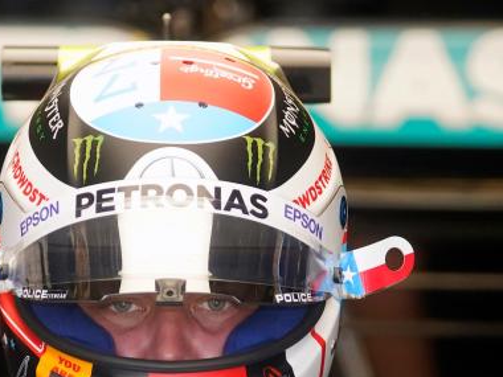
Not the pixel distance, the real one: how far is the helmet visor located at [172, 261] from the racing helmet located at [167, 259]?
0.4 centimetres

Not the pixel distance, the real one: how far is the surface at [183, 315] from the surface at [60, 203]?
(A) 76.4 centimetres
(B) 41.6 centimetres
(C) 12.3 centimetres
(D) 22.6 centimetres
C

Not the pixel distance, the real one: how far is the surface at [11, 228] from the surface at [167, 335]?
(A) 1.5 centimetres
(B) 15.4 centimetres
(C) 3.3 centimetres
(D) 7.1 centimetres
B

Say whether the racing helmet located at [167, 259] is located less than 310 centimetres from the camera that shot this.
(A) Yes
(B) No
A

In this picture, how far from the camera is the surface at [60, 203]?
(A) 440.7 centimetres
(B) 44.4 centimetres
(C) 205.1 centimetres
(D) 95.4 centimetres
C

